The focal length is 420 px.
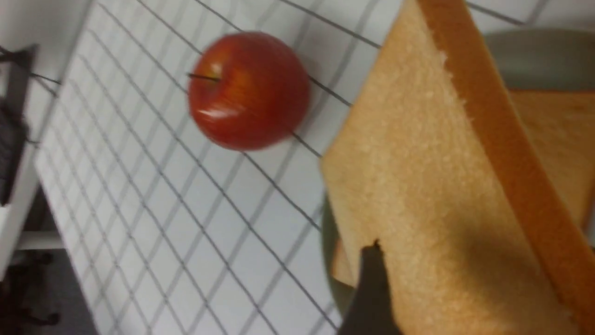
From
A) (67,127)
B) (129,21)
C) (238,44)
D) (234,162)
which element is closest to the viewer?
(238,44)

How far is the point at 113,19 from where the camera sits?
1.669 feet

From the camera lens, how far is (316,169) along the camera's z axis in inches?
10.70

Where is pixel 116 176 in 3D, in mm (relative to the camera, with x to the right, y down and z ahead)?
(-207, 1, 463)

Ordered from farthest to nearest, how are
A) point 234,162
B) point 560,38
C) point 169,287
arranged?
point 169,287 > point 234,162 > point 560,38

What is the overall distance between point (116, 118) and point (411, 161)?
0.431m

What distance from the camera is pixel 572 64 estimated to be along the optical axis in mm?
177

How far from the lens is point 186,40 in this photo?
39.8 centimetres

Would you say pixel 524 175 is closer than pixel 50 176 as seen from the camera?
Yes

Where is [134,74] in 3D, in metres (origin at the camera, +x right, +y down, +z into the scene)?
(-0.186, -0.109, 0.460)

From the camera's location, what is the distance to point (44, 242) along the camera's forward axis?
949 mm

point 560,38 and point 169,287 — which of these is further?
point 169,287

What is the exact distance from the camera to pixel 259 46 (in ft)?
0.829

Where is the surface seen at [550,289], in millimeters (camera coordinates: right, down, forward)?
(52, 24, 90)

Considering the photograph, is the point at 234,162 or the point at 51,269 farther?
the point at 51,269

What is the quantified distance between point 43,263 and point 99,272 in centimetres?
184.1

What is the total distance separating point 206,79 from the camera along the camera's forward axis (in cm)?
25.4

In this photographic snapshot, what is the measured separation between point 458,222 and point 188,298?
0.951 ft

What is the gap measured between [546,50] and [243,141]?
0.165m

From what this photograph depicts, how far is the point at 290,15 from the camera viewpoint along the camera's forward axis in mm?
303

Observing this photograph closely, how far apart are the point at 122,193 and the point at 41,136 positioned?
29.5 cm

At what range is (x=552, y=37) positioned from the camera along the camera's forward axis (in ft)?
0.597

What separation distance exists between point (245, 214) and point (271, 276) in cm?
5.2
